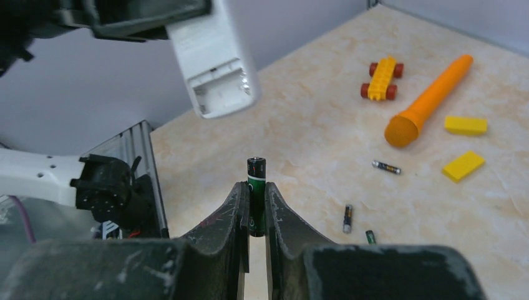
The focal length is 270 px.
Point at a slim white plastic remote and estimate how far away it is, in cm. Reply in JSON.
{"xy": [214, 57], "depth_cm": 18.3}
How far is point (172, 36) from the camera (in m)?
0.191
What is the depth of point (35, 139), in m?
0.649
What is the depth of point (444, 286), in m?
0.030
